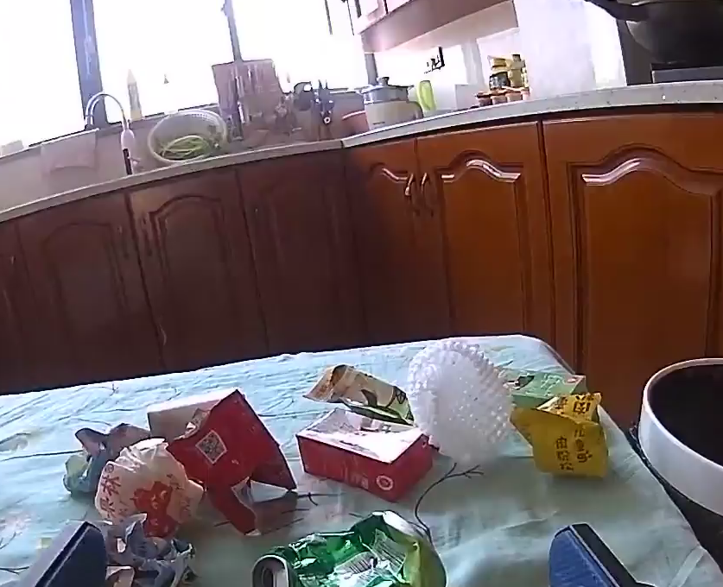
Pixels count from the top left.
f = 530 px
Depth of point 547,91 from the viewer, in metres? 1.26
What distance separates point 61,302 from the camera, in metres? 1.43
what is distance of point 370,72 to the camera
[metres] 2.46
